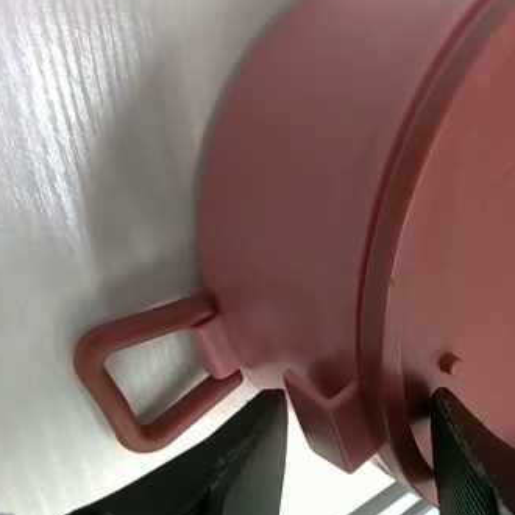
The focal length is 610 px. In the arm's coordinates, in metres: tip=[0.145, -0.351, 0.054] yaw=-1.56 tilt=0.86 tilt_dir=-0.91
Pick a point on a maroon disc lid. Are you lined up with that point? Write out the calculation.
Maroon disc lid: at (501, 301)
Spot straight below the gripper: (352, 404)
Error right in the image ≈ 0.038 m
Error up in the image ≈ 0.021 m
Image right, in the arm's axes = (cos(yaw), sin(yaw)) = (cos(-1.56), sin(-1.56)) = (0.011, -1.000)
Image up, in the arm's axes = (-sin(yaw), cos(yaw)) = (1.000, 0.011)
Move = error right × image right + error up × image up = 0.038 × (0.011, -1.000) + 0.021 × (1.000, 0.011) = (0.021, -0.038) m
Goal = tip + move = (0.145, -0.351) + (0.021, -0.038) = (0.166, -0.389) m
Distance to move = √(0.021² + (-0.038)²) = 0.043 m
Lined up (within 0.02 m)? 0.043 ≥ 0.02, so no
